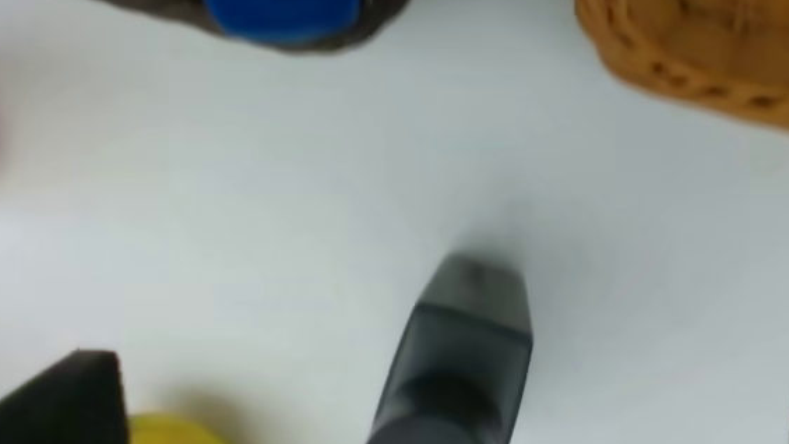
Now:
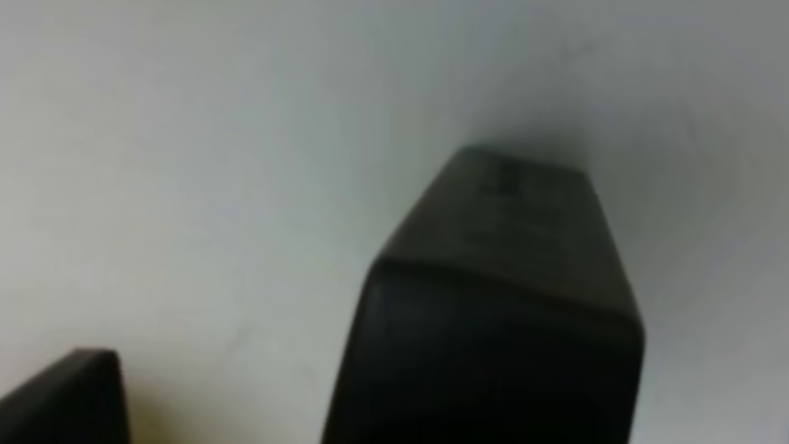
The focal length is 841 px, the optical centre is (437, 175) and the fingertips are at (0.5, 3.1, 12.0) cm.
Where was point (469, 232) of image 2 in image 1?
[458, 296]
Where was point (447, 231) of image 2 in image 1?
[445, 294]
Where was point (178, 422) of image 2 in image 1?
[246, 419]
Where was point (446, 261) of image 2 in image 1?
[446, 305]
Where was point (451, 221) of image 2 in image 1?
[447, 290]
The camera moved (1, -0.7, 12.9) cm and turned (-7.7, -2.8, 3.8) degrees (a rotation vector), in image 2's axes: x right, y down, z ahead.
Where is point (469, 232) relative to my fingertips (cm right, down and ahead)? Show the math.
Match in image 1: (458, 296)
Lens distortion: small
Without the rotation = (458, 296) rotated by (7.7, 2.8, -3.8) degrees = (503, 179)
Shift in y = 179 - 232 = -53 px
Pixels from centre = 179 - 175 = 4 px
Depth = (focal length · move down - pixels from centre · move ahead) / shift = (841 · (-0.7) - 4 · 12.9) / (-53) = (-588.7 - 51.6) / (-53) = -640.3 / (-53) = 12.1 cm
Right of the camera = (x - centre x) · depth / focal length = (469 - 437) · 12.1 / 841 = 0.5 cm
Down from the camera = (y - centre y) · depth / focal length = (232 - 175) · 12.1 / 841 = 0.8 cm
From the fingertips = (right, down, depth) - fingertips = (0.5, 0.8, 12.1) - (0.5, 3.1, 12.0) = (0.0, -2.3, 0.1) cm
Is that point where the fingertips would close? no
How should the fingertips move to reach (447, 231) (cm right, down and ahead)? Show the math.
Match in image 1: (445, 294)
Lens distortion: small
Without the rotation = (445, 294) rotated by (7.7, 2.8, -3.8) degrees = (490, 178)
Shift in y = 178 - 231 = -53 px
Pixels from centre = 178 - 175 = 3 px
Depth = (focal length · move down - pixels from centre · move ahead) / shift = (841 · (-0.7) - 3 · 12.9) / (-53) = (-588.7 - 38.7) / (-53) = -627.4 / (-53) = 11.8 cm
Right of the camera = (x - centre x) · depth / focal length = (447 - 437) · 11.8 / 841 = 0.1 cm
Down from the camera = (y - centre y) · depth / focal length = (231 - 175) · 11.8 / 841 = 0.8 cm
From the fingertips = (right, down, depth) - fingertips = (0.1, 0.8, 11.8) - (0.5, 3.1, 12.0) = (-0.4, -2.3, -0.2) cm
Is that point where the fingertips would close? no
